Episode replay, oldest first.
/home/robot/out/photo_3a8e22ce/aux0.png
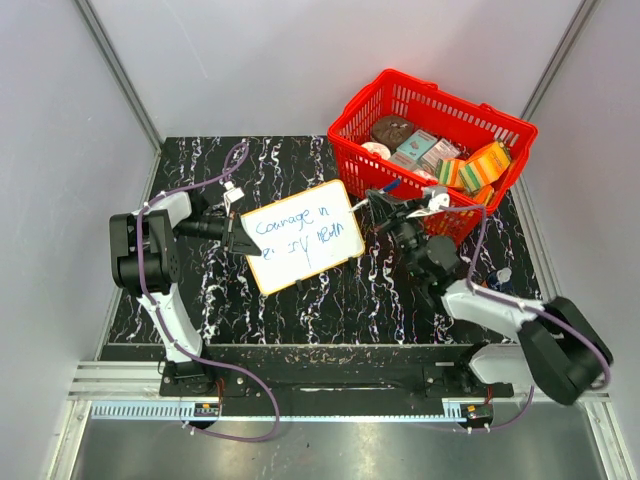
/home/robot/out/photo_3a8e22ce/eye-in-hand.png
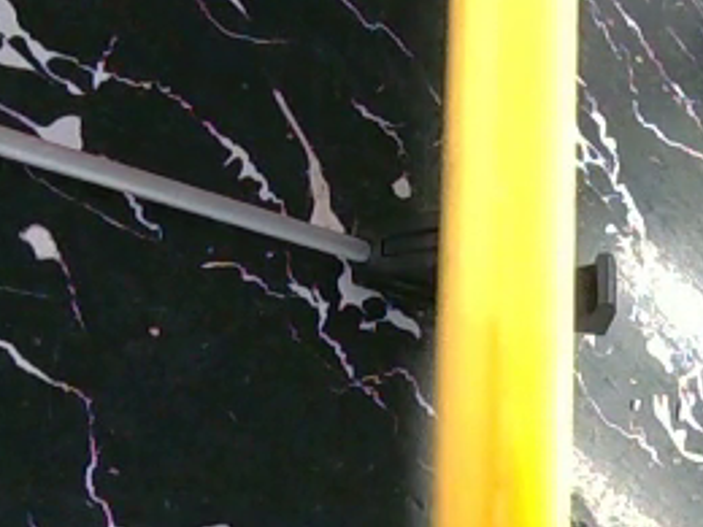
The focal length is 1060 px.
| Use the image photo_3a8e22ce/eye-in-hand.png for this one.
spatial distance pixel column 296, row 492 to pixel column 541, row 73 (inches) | 6 |
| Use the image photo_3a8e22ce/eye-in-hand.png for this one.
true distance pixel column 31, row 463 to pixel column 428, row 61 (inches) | 6 |
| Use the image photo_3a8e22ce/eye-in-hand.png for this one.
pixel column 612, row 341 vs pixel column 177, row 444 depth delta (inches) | 4 |
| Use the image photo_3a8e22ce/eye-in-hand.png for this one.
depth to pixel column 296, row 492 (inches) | 9 |
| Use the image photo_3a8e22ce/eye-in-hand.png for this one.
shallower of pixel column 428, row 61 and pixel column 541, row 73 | pixel column 541, row 73 |
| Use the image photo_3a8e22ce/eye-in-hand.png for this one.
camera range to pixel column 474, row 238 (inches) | 3 |
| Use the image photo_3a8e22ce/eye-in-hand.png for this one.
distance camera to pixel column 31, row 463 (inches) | 8 |
